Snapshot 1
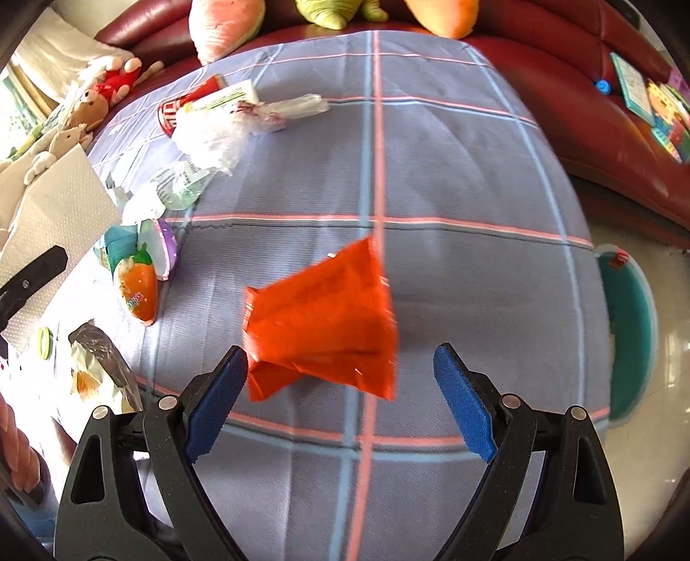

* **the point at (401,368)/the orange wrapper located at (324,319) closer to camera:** The orange wrapper located at (324,319)
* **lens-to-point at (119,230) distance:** 17.3 centimetres
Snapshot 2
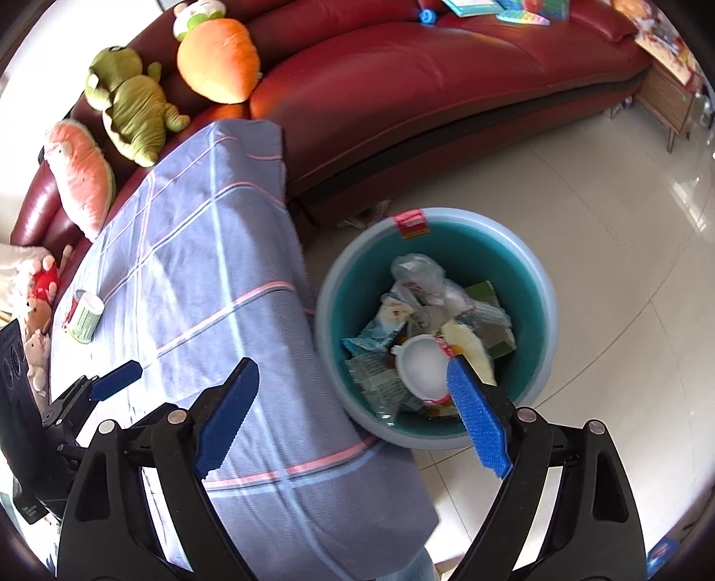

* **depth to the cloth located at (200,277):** 25.8 centimetres
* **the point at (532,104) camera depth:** 48.9 centimetres
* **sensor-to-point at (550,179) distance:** 67.1 centimetres
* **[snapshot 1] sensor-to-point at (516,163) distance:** 19.3 centimetres
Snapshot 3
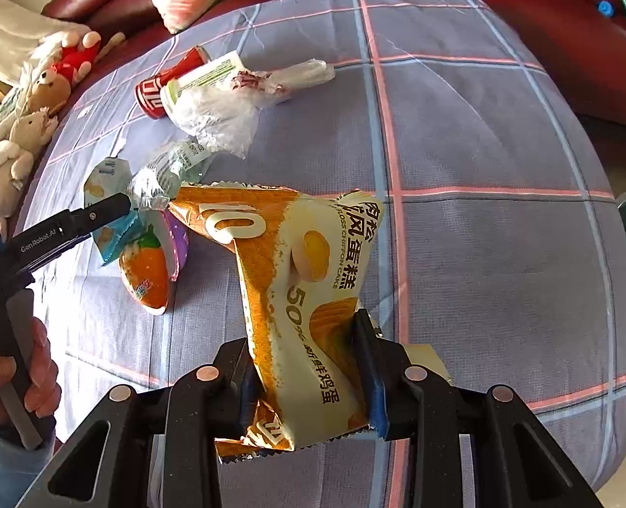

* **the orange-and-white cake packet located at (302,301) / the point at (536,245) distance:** 17.0 centimetres
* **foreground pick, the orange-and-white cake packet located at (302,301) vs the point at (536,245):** The orange-and-white cake packet located at (302,301)
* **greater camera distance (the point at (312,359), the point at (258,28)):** The point at (258,28)
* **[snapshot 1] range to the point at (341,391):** 15.0 centimetres
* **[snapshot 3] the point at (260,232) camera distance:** 8.8 centimetres
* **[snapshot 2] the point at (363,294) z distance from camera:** 32.7 centimetres
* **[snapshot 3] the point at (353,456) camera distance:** 14.8 centimetres
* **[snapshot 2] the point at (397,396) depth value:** 24.3 centimetres
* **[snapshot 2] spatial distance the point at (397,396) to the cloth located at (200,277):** 23.1 centimetres
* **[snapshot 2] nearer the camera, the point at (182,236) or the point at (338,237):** The point at (182,236)
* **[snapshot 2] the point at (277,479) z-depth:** 16.3 centimetres
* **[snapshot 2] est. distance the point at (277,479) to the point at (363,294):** 22.2 centimetres
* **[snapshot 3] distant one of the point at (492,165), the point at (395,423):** The point at (492,165)
